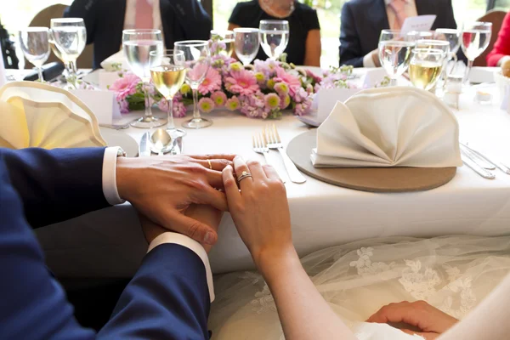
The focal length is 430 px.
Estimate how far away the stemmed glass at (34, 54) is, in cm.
122.2
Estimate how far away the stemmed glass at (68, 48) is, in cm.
121.8
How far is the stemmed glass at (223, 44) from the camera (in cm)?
142.6
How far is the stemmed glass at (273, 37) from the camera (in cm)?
149.4
